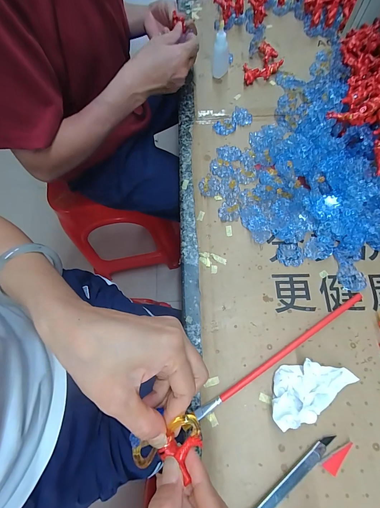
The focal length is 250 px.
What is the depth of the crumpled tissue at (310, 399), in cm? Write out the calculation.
Endpoints: (272, 380), (359, 380)
True size ~ 9.3 cm
Size in pixels = 359 - 272 = 87 px
Depth = focal length * true size / size in pixels = 250 * 9.3 / 87 = 26.7 cm
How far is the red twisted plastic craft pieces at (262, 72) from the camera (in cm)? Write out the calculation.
Endpoints: (275, 49), (246, 86)
True size ~ 8.3 cm
Size in pixels = sqrt((275 - 246)**2 + (86 - 49)**2) = 47 px
Depth = focal length * true size / size in pixels = 250 * 8.3 / 47 = 44.1 cm
